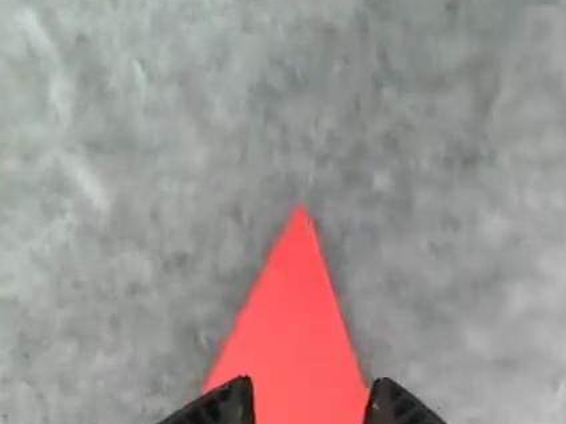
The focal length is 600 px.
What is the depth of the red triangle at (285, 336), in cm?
17.0
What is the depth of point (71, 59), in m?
0.154
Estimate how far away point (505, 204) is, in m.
0.167
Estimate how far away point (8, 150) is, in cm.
15.9
